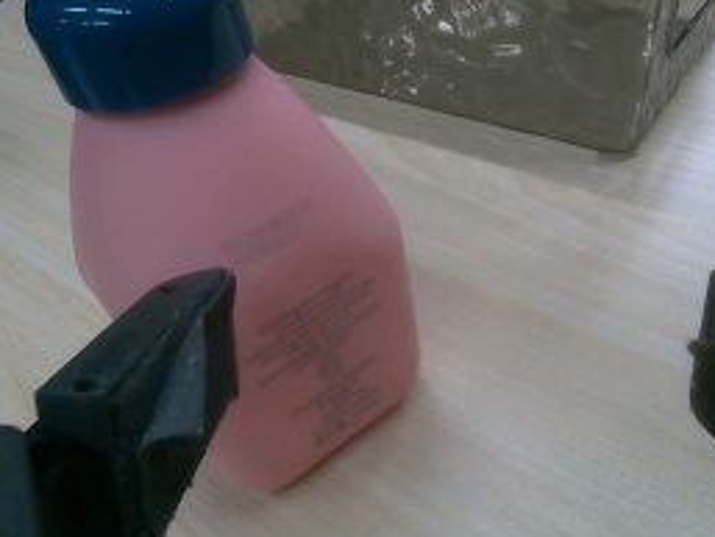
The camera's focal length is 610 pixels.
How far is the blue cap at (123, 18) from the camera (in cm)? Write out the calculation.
Physical span ≈ 3.6 cm
Endpoints: (26, 18), (243, 18)
Apparent span = 243 - 26 = 217 px
Distance = focal length * physical span / apparent span = 610 * 3.6 / 217 = 10.1 cm
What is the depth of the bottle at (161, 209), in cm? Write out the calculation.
Physical span ≈ 5.5 cm
Endpoints: (79, 266), (308, 109)
Apparent span = sqrt((308 - 79)^2 + (266 - 109)^2) = 278 px
Distance = focal length * physical span / apparent span = 610 * 5.5 / 278 = 12.1 cm
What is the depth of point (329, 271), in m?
0.134
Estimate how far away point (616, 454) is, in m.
0.169
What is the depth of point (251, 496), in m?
0.173
